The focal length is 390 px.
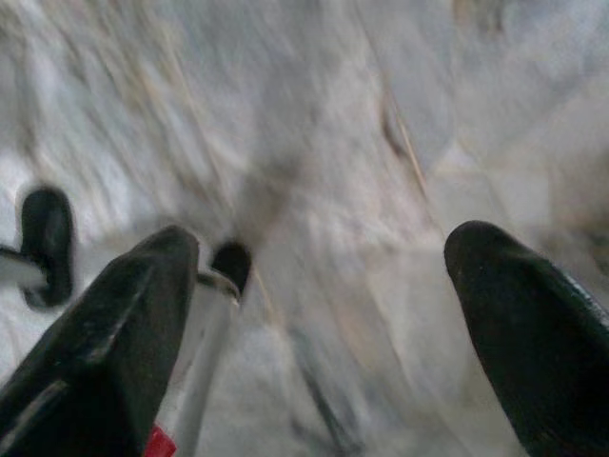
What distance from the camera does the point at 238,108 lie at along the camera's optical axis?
0.615 m

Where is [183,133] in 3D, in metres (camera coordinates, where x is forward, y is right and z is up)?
(0.611, -0.194, 0.144)

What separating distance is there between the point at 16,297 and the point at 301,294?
45.6 centimetres

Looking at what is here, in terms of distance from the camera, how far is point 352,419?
0.679m

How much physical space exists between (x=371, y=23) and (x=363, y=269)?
0.404 meters

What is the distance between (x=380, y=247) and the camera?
65.9cm

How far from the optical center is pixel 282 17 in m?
0.607

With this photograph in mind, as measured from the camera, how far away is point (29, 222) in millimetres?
600

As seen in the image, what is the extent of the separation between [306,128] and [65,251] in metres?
0.432

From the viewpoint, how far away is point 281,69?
0.614 metres

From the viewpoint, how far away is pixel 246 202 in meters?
0.632

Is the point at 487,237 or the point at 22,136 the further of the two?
the point at 22,136

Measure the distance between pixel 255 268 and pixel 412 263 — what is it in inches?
10.62

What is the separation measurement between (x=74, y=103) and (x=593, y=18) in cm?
85.4

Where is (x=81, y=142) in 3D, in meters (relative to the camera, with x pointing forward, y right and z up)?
(0.600, -0.350, 0.128)

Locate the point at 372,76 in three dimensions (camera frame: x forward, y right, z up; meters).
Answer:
(0.626, 0.110, 0.240)

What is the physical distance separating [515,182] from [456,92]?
0.185m

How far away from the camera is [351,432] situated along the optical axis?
68.1cm

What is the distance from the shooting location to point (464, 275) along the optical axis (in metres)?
0.092

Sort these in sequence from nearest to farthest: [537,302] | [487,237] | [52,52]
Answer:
[537,302] < [487,237] < [52,52]

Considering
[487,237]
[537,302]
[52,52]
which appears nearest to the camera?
[537,302]

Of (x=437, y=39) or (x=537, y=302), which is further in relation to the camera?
(x=437, y=39)
